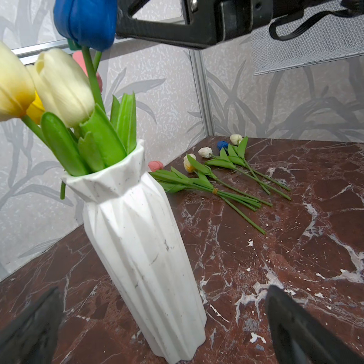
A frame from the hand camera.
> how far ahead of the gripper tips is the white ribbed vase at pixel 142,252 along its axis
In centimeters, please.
7 cm.
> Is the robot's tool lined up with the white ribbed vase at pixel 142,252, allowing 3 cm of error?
No.
